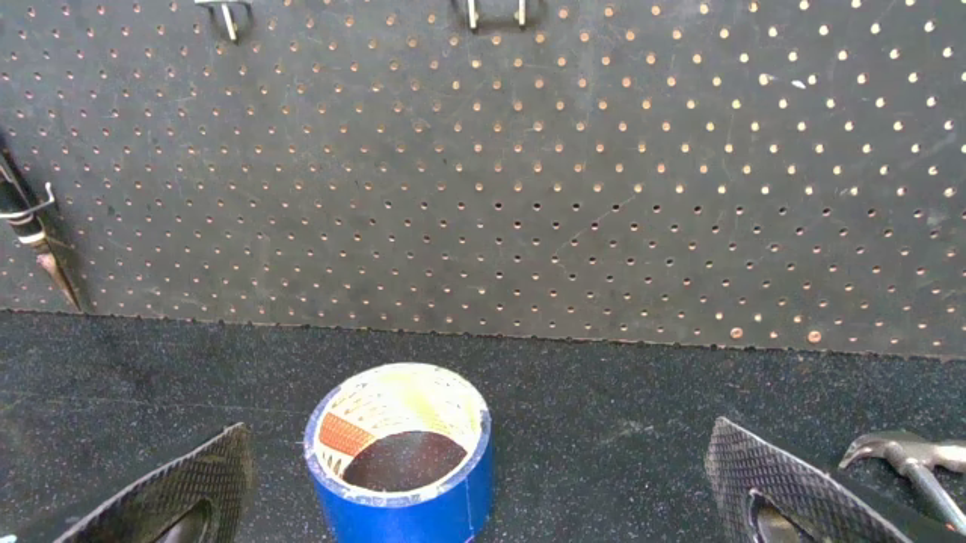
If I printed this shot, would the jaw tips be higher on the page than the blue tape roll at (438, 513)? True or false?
true

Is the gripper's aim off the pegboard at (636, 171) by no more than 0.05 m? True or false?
false

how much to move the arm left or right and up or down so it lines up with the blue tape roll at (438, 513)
0.020 m to the left; 0.118 m down

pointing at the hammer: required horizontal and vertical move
0.221 m to the right; 0.129 m down

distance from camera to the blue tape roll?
~0.213 m

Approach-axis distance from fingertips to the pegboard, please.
~0.230 m

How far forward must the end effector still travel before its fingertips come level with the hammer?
~0.114 m

